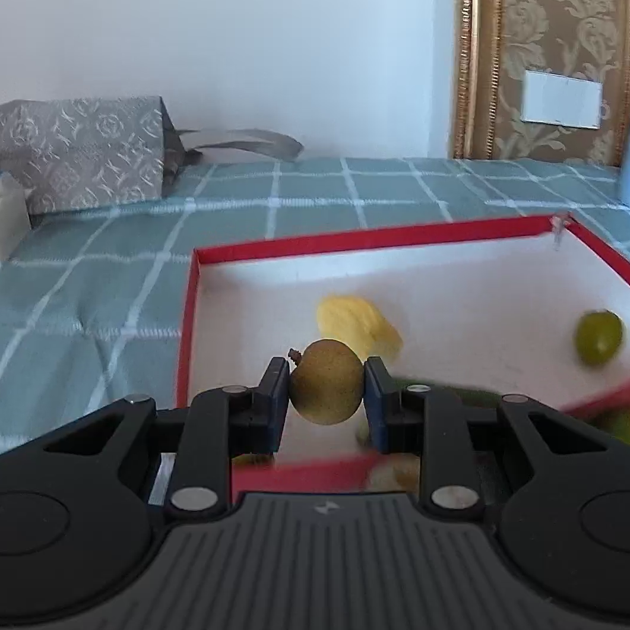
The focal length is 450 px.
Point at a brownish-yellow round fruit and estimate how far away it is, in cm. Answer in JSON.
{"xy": [328, 374], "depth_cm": 13.5}
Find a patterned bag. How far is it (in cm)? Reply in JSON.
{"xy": [78, 154], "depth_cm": 44.2}
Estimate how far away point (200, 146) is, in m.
0.590
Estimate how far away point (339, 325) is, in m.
0.247
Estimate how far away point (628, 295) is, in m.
0.286
